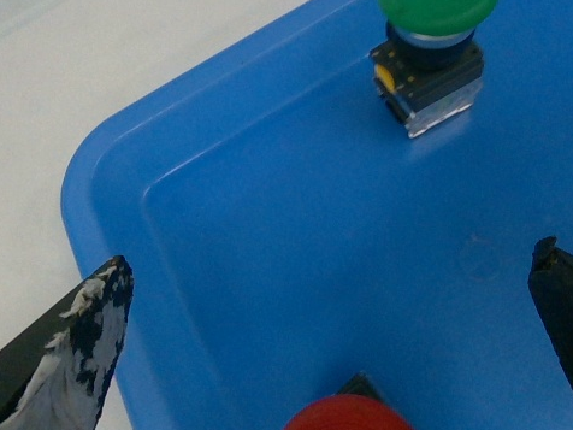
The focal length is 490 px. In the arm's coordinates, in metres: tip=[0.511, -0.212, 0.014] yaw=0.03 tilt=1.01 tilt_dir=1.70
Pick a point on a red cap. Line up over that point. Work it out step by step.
Red cap: at (348, 418)
Spot straight below the gripper: (362, 334)
Offset right in the picture ≈ -0.002 m
Offset up in the picture ≈ -0.028 m
Picture right, in the arm's axes = (cos(yaw), sin(yaw)) = (cos(0.03), sin(0.03)) = (1.000, 0.030)
Picture up, in the arm's axes = (-sin(yaw), cos(yaw)) = (-0.030, 1.000)
Move = offset right × picture right + offset up × picture up = -0.002 × (1.000, 0.030) + (-0.028) × (-0.030, 1.000) = (-0.001, -0.028) m
Goal = tip + move = (0.511, -0.212) + (-0.001, -0.028) = (0.510, -0.240) m
Length of the move = √((-0.001)² + (-0.028)²) = 0.028 m
Lined up already (within 0.02 m)? 0.028 ≥ 0.02, so no
